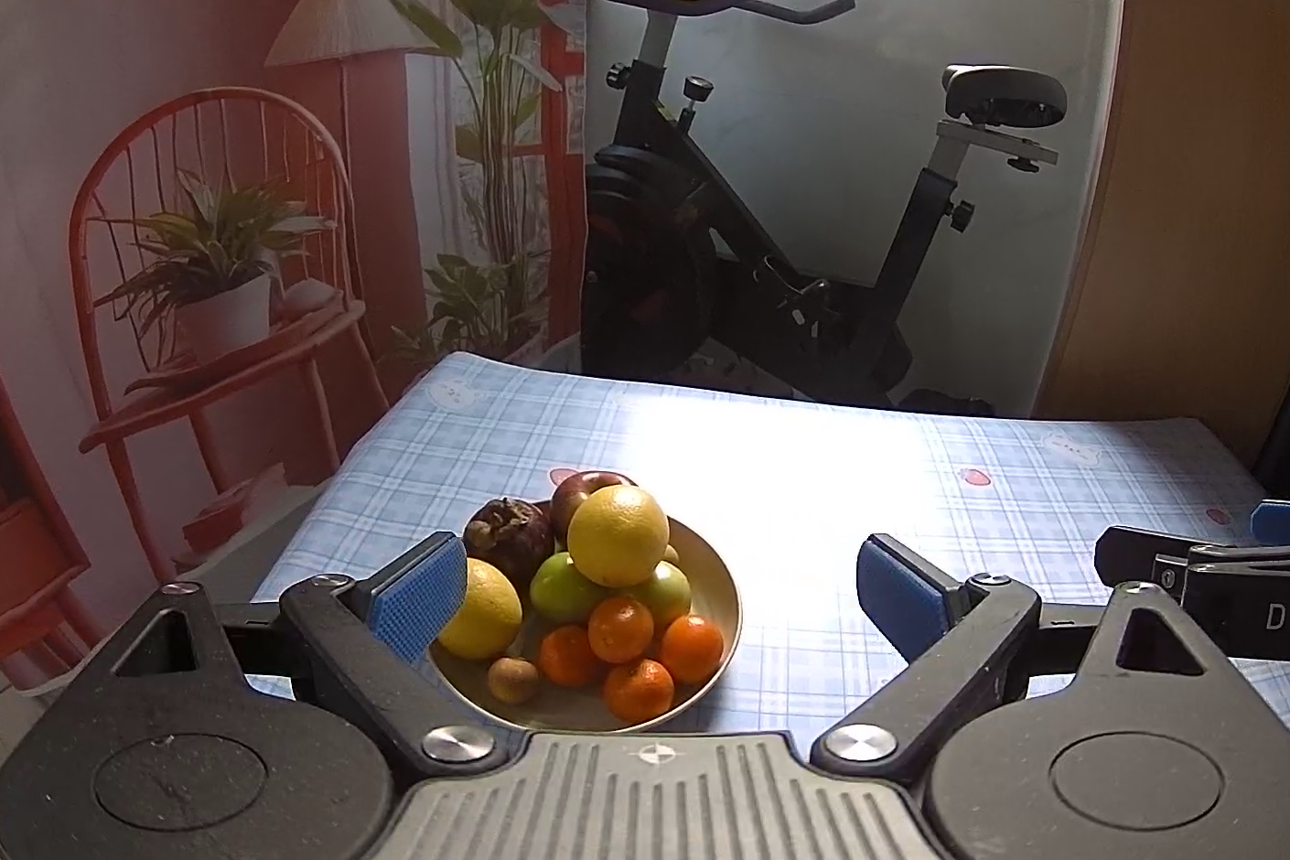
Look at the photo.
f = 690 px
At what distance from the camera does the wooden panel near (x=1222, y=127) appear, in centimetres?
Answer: 48.8
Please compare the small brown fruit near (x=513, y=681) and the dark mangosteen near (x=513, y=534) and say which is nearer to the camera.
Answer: small brown fruit
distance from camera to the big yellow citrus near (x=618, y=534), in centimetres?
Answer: 35.4
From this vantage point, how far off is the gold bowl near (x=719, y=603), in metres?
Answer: 0.398
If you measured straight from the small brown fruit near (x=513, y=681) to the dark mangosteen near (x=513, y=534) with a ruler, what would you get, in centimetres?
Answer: 9.0
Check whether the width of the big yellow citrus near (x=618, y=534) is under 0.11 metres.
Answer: Yes.
